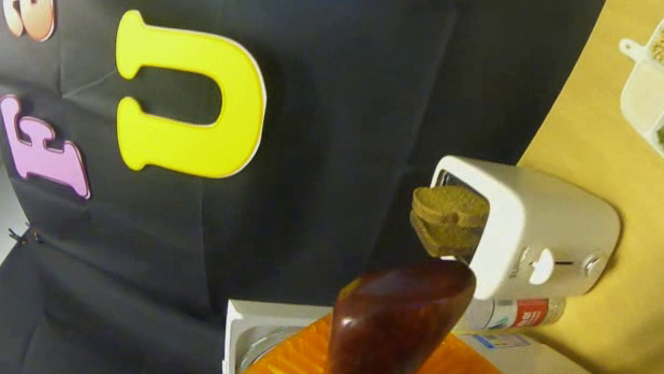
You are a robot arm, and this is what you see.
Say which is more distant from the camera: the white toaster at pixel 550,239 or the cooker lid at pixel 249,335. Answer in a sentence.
That's the cooker lid.

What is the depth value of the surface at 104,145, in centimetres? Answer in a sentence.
That's 65.4 centimetres.

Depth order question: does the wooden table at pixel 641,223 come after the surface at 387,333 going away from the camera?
yes

